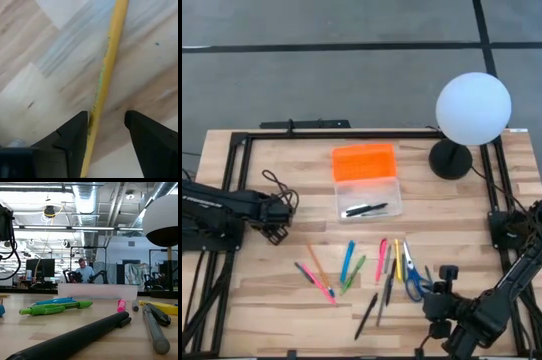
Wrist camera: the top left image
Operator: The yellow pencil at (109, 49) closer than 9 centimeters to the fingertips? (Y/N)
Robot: Y
